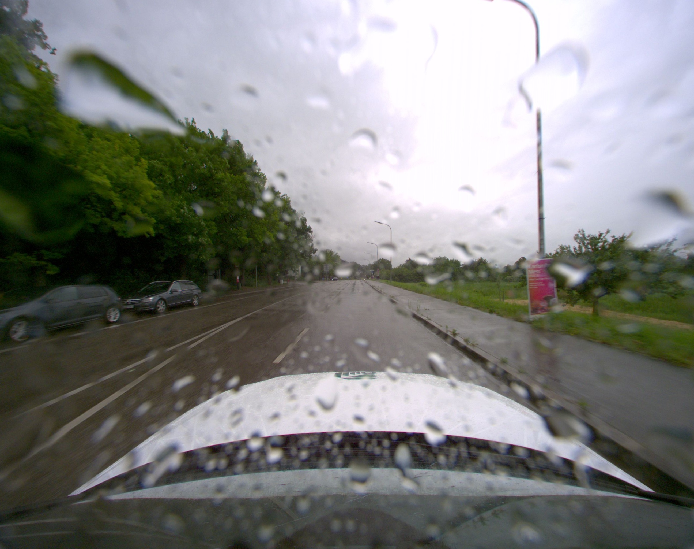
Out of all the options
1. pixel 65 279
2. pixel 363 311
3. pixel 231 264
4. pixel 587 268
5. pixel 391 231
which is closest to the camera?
pixel 363 311

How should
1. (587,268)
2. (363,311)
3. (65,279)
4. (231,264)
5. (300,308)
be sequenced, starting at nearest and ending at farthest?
1. (363,311)
2. (300,308)
3. (65,279)
4. (587,268)
5. (231,264)

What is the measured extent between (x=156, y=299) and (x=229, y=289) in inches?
789

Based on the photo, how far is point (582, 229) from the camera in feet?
62.9

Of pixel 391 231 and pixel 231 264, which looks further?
pixel 391 231

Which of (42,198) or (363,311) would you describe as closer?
(363,311)

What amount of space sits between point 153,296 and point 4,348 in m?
5.24

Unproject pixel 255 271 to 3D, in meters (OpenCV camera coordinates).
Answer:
(-17.18, -0.18, 46.30)

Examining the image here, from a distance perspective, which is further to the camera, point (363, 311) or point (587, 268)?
point (587, 268)

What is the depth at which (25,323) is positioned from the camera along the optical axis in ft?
21.7

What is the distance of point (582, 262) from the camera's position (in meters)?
17.7

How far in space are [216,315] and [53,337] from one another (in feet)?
13.9

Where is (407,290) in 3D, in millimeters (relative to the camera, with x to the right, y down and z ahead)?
(4404, 1403, 20647)

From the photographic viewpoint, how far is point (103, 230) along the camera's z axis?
16.4 meters

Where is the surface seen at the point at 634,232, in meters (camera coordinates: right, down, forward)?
(18.38, -2.61, 16.86)

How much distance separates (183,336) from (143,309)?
6166 mm

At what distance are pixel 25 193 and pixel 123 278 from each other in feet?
27.8

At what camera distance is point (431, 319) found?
7.97 m

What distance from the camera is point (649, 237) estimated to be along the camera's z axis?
16832 millimetres

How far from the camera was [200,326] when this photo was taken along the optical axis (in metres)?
7.93

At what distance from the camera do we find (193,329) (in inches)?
303

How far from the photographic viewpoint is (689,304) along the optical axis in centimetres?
2646

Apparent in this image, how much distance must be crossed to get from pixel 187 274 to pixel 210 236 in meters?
6.73
